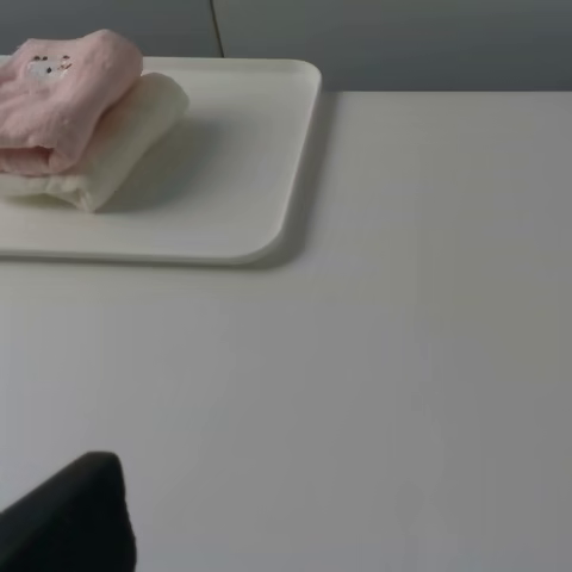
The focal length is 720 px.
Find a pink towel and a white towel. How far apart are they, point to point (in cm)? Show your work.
Pink towel: at (60, 86), depth ≈ 50.7 cm
White towel: at (155, 104), depth ≈ 55.9 cm
Difference in the image plane ≈ 5.0 cm
Depth difference = 55.9 - 50.7 = 5.2 cm
Total distance = sqrt(difference in the image plane^2 + depth difference^2) = sqrt(5.0^2 + 5.2^2) = 7.2 cm
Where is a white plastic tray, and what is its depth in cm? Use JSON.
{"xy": [205, 199], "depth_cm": 55.5}
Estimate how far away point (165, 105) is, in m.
0.567
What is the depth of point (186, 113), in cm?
63.0
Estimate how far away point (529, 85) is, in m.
0.711
